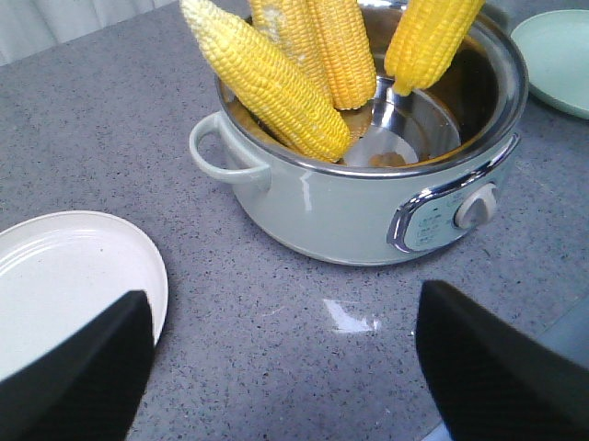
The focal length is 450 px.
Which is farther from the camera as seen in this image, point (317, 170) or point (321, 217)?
point (321, 217)

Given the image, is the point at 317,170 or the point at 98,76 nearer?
the point at 317,170

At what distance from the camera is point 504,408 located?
0.078 meters

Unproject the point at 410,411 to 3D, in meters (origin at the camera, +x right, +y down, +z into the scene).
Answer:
(0.093, 0.153, 0.335)

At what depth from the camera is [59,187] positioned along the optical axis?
0.482m

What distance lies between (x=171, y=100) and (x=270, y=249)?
0.250 m

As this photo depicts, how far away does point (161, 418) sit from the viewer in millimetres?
341

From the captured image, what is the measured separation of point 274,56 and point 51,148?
12.62 inches

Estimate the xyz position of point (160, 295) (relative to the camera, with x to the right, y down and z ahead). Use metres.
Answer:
(-0.100, 0.077, 0.375)

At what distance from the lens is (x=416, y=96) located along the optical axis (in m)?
0.448

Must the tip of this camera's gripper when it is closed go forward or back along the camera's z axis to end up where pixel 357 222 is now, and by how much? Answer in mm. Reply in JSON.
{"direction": "forward", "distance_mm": 208}

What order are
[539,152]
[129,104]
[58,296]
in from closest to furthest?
[58,296]
[539,152]
[129,104]

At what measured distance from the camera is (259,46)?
0.321m

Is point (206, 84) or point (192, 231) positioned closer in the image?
point (192, 231)

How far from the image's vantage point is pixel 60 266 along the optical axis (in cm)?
41.3

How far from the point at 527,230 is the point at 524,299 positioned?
7.3 centimetres

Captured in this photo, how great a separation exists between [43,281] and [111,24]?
423mm

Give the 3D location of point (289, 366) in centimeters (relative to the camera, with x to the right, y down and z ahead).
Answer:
(0.5, 12.9, 35.9)

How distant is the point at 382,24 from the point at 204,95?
0.763ft

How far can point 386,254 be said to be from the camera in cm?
35.3

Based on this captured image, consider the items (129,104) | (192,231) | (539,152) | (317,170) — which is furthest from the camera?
(129,104)

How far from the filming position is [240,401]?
1.132ft

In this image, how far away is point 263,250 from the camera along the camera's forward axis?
42.3 cm

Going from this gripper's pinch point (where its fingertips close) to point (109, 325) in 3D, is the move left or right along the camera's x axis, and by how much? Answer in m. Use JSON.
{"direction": "left", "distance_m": 0.036}

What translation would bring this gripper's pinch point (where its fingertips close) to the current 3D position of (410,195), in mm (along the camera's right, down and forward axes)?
(85, -34, 186)

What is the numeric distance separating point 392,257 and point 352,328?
6.8 cm

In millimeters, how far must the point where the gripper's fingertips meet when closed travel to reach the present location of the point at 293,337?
265
